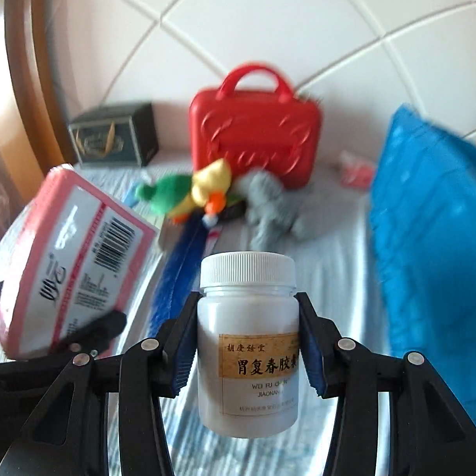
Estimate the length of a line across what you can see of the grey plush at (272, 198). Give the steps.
True size ≈ 13.2 cm
Endpoints: (263, 170), (284, 234)
Size in the image = sqrt((284 - 263)^2 + (234 - 170)^2) = 67 px
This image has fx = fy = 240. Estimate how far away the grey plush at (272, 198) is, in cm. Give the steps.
Distance from the camera = focal length * true size / size in the image = 240 * 13.2 / 67 = 47.3 cm
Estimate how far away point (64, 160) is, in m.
0.64
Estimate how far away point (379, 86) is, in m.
0.48
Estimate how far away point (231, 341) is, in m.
0.08
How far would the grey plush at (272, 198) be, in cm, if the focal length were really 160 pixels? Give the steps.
Distance from the camera = focal length * true size / size in the image = 160 * 13.2 / 67 = 31.5 cm
